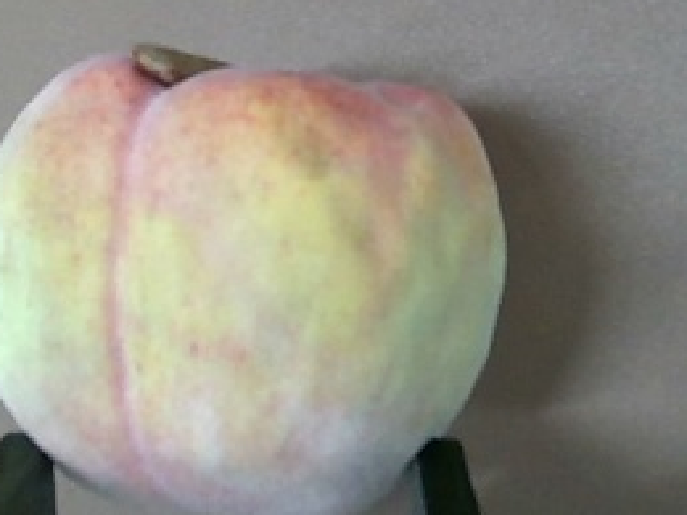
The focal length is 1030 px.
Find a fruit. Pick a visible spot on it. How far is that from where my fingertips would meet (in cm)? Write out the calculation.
Where the fingertips would meet: at (237, 490), depth ≈ 16.4 cm
Fruit: at (236, 270), depth ≈ 12.5 cm
Forward = object depth − fingertip depth = 12.5 − 16.4 = -3.9 cm
Right of the fingertips ≈ 0.2 cm
Down from the fingertips ≈ -4.1 cm
Distance = √(forward² + right² + down²) = √((-3.9)² + 0.2² + (-4.1)²) = 5.7 cm
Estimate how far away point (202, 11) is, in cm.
20.5
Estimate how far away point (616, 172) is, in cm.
16.9
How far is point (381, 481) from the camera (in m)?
0.14
